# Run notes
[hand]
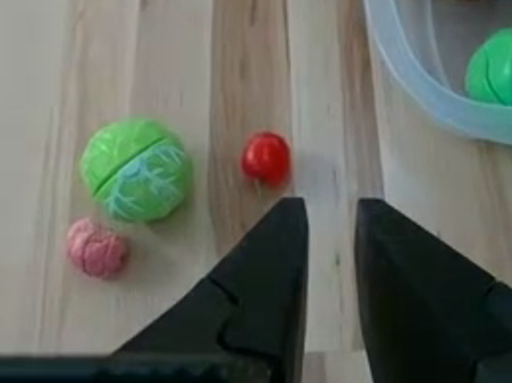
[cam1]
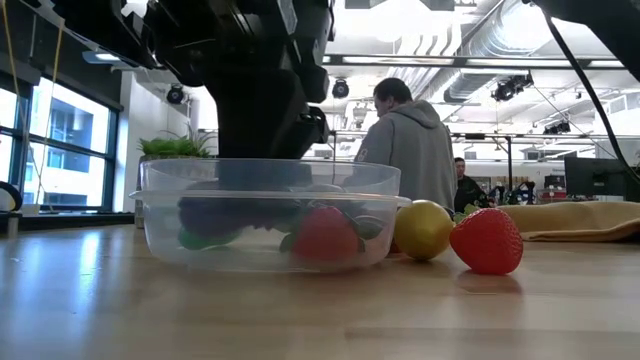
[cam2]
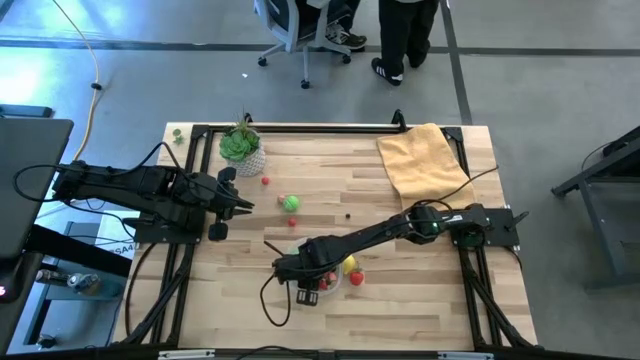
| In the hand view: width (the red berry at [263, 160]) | 25 mm. |
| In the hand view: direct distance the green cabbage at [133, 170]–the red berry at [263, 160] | 62 mm. |
